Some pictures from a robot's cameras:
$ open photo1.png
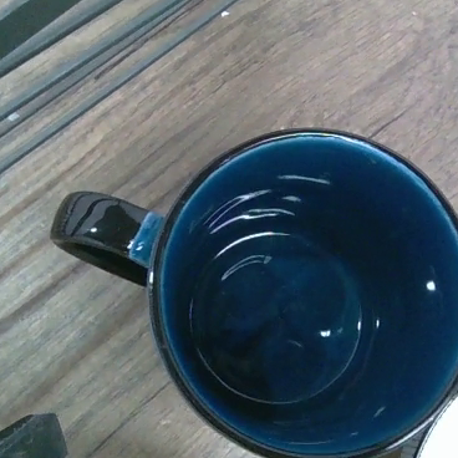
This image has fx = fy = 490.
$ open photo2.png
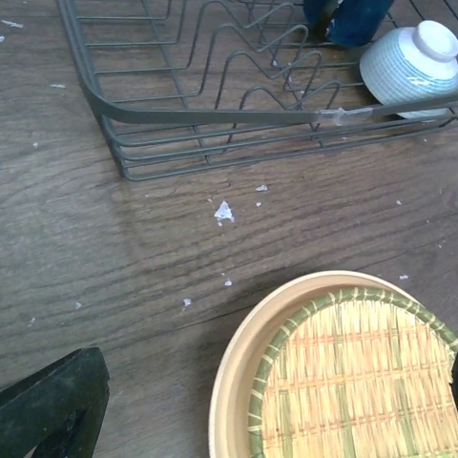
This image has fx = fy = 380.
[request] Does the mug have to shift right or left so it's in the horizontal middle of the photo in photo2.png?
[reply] left
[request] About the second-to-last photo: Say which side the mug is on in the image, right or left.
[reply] right
